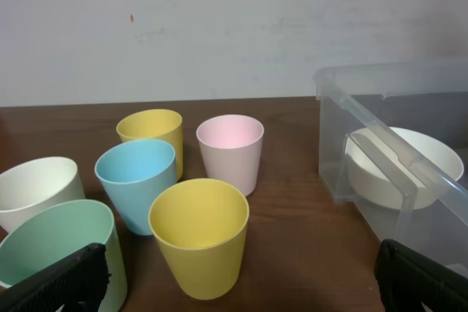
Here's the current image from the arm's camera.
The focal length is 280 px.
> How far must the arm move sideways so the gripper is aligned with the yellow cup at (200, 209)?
Close to 3.1 centimeters to the left.
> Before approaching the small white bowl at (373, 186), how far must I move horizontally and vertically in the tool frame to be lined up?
The gripper should go 13.0 centimeters to the right and 6.9 centimeters down.
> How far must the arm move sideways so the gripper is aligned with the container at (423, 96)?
Close to 23.3 centimeters to the right.
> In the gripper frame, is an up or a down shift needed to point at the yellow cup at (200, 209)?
For pointing at the yellow cup at (200, 209), the required vertical shift in the gripper's own frame is down.
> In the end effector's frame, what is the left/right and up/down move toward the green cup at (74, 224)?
The sideways and vertical offset from the gripper's axis to the green cup at (74, 224) is 13.3 centimeters to the left and 8.1 centimeters down.
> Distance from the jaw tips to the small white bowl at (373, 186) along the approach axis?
About 15.3 centimeters.
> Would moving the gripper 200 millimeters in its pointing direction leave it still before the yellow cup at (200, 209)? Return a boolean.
False
